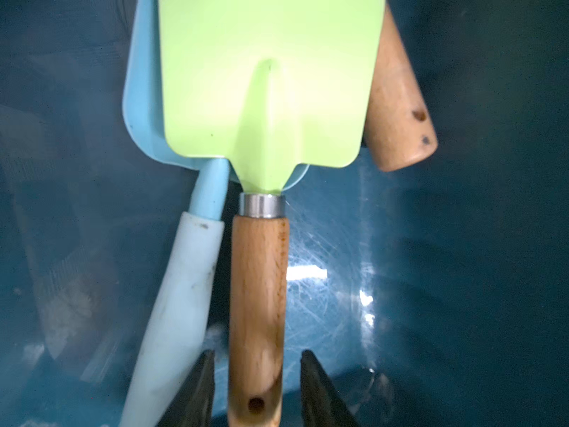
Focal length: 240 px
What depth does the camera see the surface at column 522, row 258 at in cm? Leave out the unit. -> 8.5
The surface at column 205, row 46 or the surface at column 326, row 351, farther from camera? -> surface at column 326, row 351
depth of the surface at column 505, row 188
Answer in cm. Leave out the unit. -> 8.7
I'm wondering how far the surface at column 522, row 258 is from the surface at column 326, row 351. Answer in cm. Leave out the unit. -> 9.4
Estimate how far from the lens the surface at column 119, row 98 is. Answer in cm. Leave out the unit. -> 8.4
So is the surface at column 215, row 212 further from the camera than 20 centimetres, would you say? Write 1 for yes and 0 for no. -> 0
